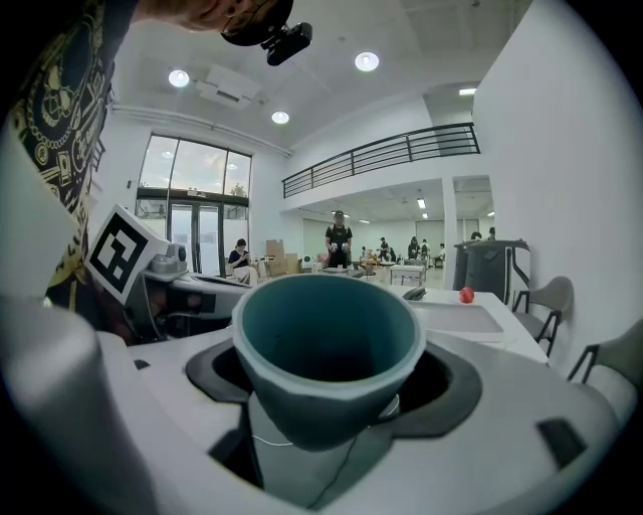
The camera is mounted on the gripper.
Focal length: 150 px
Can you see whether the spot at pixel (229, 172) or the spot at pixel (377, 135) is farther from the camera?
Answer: the spot at pixel (229, 172)
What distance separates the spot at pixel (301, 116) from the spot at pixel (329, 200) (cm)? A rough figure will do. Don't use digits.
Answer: two hundred ninety-nine centimetres
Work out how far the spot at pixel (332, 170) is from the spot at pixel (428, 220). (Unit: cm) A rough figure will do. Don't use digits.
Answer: four hundred thirty-eight centimetres
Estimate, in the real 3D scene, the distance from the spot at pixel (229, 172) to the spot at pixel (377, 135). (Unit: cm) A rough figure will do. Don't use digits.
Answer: four hundred seventy-four centimetres
